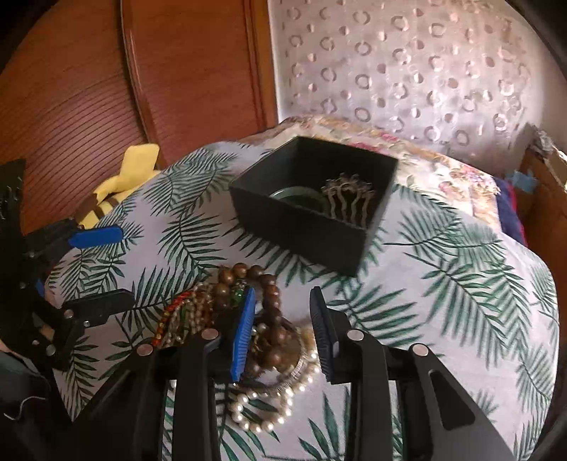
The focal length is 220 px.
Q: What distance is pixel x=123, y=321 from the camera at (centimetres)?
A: 15.8
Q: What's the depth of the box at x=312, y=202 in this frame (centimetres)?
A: 24.0
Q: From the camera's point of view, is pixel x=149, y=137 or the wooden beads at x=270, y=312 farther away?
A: pixel x=149, y=137
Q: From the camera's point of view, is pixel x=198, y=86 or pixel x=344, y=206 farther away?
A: pixel x=198, y=86
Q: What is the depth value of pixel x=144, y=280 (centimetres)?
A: 19.1
